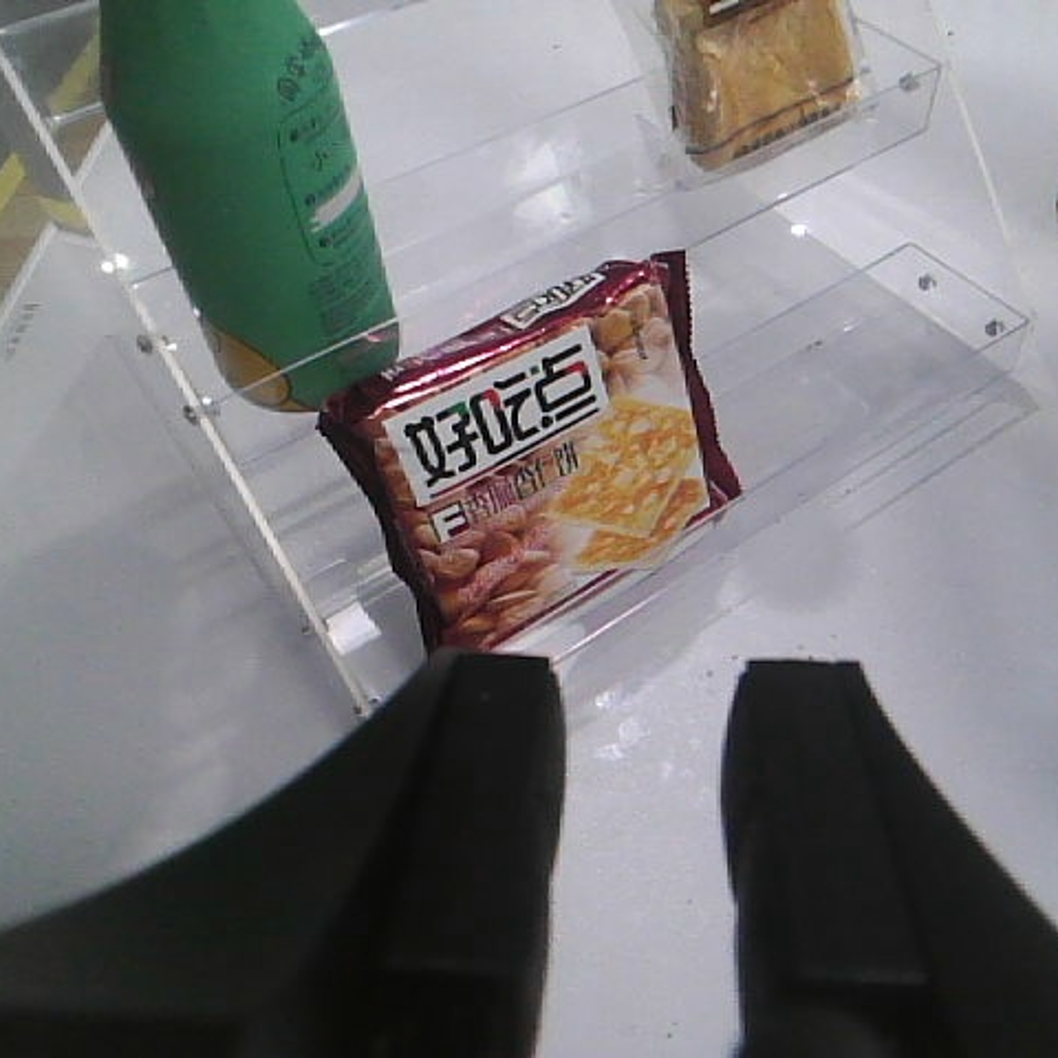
Planning a pinch grasp on the maroon-edged snack bag: how wide is it? Give it in centimetres.
The real width of the maroon-edged snack bag is roughly 14 cm.
